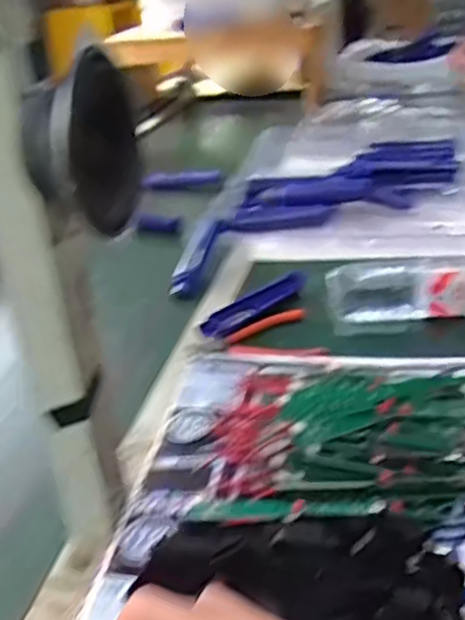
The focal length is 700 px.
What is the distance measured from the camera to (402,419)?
21.52 inches

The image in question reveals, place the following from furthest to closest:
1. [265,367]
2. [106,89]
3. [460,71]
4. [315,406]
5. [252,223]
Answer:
[460,71] → [252,223] → [265,367] → [315,406] → [106,89]

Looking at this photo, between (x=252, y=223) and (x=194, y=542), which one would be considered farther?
(x=252, y=223)

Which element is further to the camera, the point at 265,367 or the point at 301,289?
the point at 301,289

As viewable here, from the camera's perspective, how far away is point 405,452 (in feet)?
1.734

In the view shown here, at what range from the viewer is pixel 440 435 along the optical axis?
1.774ft

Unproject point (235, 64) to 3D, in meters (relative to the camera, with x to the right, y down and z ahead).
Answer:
(0.008, -0.772, 2.304)

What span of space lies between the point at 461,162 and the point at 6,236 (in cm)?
97.2

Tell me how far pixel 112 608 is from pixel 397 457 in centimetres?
23.5

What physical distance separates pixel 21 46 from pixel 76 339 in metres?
0.174

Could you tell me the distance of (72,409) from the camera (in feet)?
1.573

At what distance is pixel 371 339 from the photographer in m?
0.779

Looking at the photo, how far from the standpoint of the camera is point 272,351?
74.2 centimetres

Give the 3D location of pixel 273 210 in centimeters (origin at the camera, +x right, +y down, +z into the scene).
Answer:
(6.4, -15.4, 112.0)

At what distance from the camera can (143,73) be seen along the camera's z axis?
2241 millimetres

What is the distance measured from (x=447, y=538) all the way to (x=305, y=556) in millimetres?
115

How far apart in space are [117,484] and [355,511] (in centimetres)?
17.9

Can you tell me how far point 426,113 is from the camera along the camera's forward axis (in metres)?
1.683

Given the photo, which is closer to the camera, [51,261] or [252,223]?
[51,261]

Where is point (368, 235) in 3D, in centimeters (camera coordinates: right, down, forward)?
(19.3, -10.5, 101.5)

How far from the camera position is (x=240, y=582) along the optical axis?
432 millimetres

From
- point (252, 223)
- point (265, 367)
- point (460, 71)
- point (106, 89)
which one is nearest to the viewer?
point (106, 89)

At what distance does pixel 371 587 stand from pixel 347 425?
139 mm
